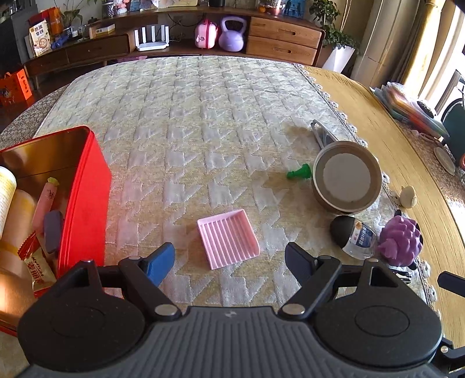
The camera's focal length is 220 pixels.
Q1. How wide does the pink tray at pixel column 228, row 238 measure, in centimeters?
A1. Roughly 4.3 cm.

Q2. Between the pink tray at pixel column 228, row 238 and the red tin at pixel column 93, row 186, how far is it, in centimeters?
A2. Roughly 12.4 cm.

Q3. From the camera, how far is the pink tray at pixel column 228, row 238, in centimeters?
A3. Roughly 18.0 cm.

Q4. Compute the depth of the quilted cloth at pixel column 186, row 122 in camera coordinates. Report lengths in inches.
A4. Roughly 10.6 in.

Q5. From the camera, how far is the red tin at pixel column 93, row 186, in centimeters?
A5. Roughly 15.8 cm.

